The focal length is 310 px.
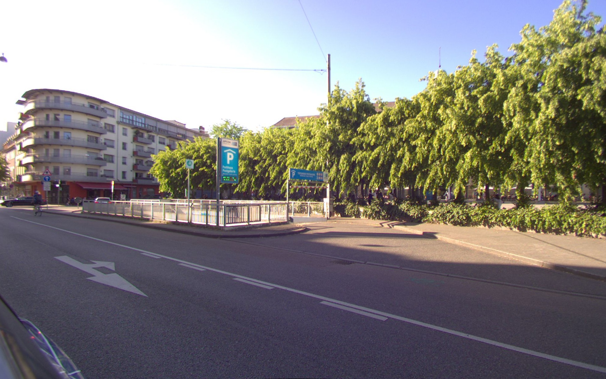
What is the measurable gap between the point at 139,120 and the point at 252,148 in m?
48.7

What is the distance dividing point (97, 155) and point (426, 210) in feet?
195

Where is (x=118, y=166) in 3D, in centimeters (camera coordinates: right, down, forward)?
(-3474, -401, 6079)

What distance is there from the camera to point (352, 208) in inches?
792

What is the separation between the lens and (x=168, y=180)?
3449 centimetres

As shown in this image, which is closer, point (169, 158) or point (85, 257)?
point (85, 257)

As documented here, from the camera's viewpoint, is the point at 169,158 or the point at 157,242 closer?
the point at 157,242

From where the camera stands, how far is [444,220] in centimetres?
1494

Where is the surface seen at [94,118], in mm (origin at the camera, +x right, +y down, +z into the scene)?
(-36216, -12092, 55846)

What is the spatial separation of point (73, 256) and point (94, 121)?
58.6 metres

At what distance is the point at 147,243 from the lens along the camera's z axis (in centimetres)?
1027

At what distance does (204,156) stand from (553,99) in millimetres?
29632

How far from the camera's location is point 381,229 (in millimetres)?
13953

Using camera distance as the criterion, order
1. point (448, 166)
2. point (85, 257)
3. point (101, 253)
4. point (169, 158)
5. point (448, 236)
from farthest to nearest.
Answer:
point (169, 158)
point (448, 166)
point (448, 236)
point (101, 253)
point (85, 257)

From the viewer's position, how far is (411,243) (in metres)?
10.4

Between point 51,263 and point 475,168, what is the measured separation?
581 inches

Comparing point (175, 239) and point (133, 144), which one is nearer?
point (175, 239)

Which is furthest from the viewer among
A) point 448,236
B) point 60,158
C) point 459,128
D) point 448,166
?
point 60,158

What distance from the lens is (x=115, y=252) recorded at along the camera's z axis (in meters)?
8.43

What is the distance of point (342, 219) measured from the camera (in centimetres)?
1963

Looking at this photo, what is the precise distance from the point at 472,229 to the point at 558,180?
3.37m

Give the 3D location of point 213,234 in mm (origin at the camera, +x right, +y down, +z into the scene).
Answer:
(-3413, 1788, 12630)

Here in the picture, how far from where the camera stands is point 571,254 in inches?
315
